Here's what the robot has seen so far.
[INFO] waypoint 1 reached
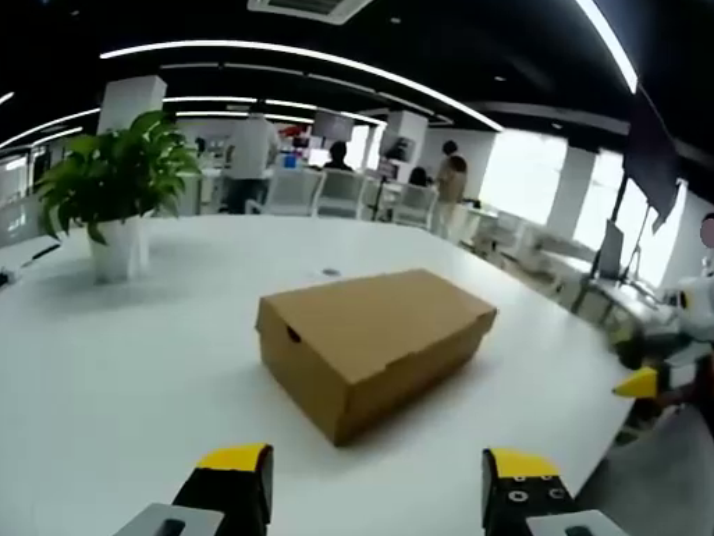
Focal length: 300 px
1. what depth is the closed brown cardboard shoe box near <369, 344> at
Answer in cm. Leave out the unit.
26.5
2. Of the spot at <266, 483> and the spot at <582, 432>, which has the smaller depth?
spot at <266, 483>
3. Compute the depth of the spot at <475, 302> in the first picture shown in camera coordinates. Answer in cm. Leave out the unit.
40.8
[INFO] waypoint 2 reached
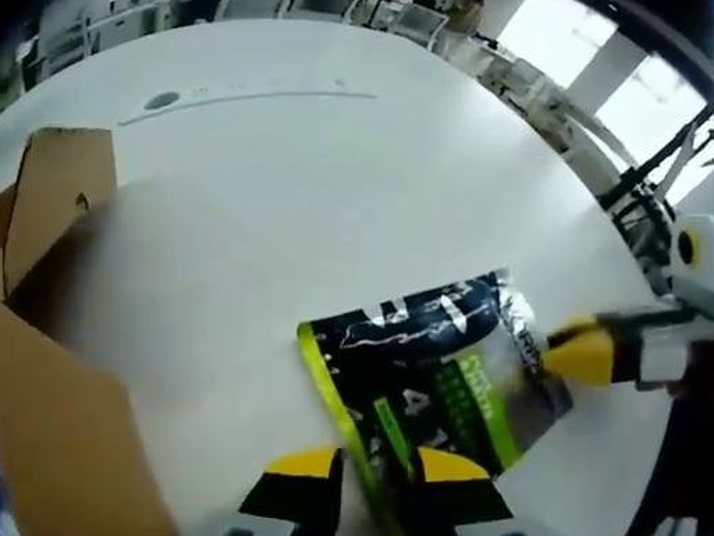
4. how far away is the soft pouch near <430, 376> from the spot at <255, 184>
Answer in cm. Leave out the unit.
16.5
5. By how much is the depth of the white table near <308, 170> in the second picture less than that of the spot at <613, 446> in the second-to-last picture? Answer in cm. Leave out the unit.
4.1
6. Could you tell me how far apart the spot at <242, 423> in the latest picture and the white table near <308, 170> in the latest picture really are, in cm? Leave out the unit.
17.3
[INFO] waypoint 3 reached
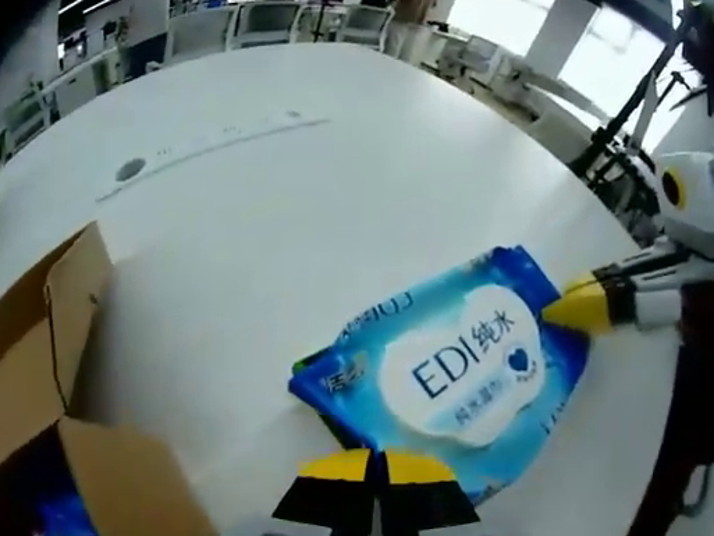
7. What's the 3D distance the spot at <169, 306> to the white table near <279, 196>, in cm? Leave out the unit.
12.8
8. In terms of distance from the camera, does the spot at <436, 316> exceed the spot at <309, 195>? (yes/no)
No
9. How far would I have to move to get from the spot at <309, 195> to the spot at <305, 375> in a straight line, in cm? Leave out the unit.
16.9
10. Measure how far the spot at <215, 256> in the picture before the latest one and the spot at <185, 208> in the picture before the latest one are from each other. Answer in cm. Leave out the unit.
4.7
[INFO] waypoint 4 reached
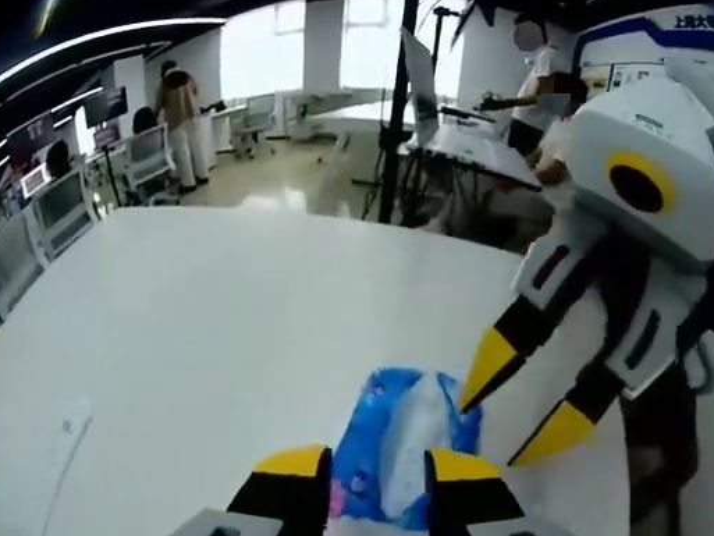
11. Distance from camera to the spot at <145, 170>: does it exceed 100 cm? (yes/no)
Yes
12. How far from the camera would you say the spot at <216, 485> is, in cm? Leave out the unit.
16.6
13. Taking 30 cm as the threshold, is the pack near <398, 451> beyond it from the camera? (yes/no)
No
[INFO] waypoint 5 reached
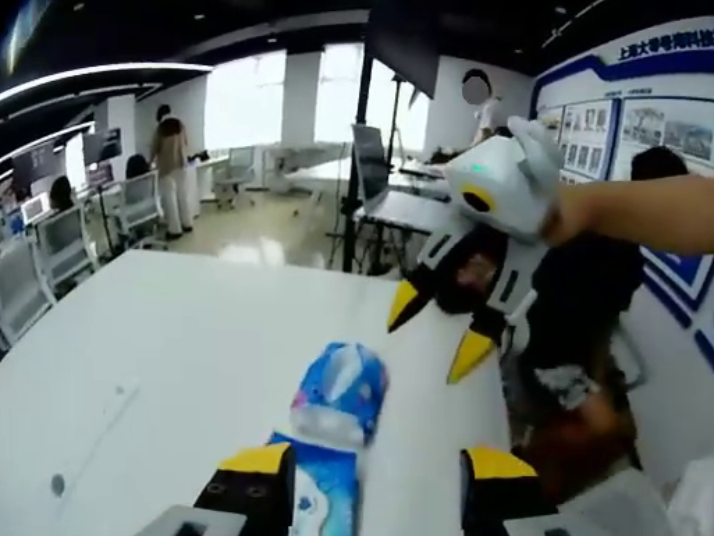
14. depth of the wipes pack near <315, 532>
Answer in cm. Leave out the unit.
18.6
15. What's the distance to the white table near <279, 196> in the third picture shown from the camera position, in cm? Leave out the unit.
24.4
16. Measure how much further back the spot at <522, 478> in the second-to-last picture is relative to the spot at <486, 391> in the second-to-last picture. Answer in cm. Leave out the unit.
3.4
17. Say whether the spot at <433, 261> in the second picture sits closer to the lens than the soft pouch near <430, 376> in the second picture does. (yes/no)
No
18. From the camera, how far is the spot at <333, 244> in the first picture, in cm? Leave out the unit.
87.9
